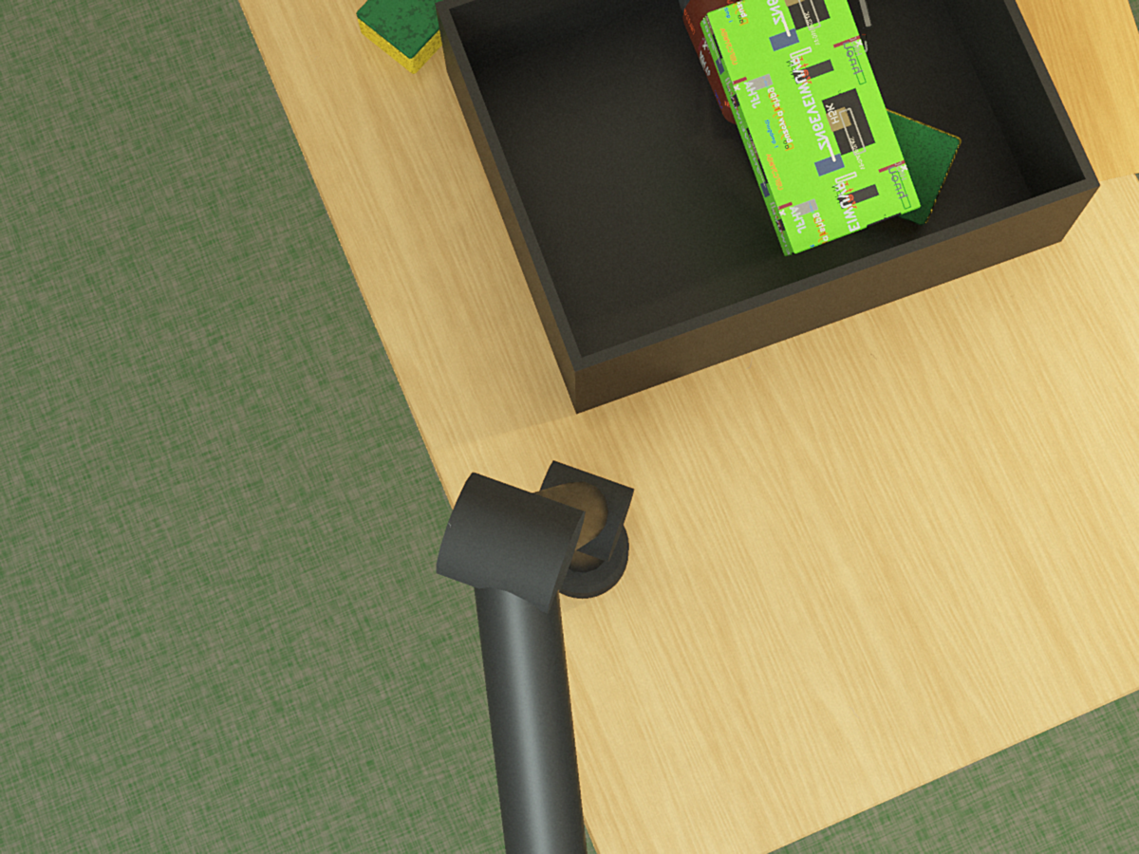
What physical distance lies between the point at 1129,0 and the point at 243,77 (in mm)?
1024

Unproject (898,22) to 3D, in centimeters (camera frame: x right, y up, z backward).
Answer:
(26.2, 32.2, -154.2)

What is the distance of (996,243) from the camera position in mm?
1432

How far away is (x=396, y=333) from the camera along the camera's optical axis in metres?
1.49

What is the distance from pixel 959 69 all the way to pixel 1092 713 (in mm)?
808

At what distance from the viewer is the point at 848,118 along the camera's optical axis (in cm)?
139.9

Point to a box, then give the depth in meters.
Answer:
[809, 118], 1.396 meters

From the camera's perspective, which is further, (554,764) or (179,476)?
(179,476)

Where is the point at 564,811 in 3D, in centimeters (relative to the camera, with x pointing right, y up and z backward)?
(-0.3, -18.8, -94.4)

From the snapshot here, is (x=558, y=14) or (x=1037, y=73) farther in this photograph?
(x=558, y=14)

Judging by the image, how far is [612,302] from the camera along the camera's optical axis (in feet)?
4.88

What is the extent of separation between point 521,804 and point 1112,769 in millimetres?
1243

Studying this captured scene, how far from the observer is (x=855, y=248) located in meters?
1.50

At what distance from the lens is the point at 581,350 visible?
147.9cm

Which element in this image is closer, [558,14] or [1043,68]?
[1043,68]

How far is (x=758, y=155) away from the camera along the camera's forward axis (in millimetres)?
1394

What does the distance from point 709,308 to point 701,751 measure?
13.22 inches

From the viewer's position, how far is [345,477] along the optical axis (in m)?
2.11
